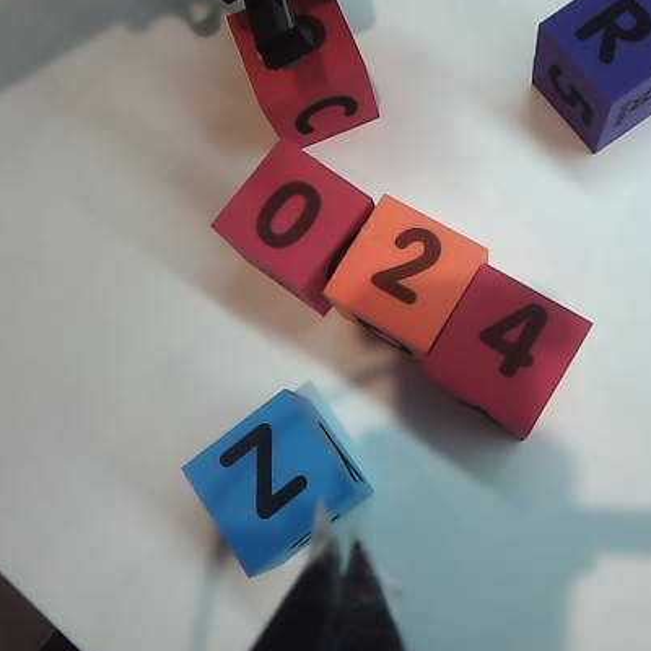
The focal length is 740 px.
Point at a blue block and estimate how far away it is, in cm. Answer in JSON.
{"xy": [262, 477], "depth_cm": 28.5}
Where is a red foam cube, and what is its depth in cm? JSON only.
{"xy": [508, 342], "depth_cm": 29.1}
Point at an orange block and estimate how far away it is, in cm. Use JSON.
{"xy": [404, 274], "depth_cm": 30.2}
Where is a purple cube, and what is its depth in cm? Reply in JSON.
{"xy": [617, 49], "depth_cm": 32.2}
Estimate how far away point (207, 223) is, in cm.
37.0
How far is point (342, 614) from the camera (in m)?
0.08
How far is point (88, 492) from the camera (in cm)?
33.9
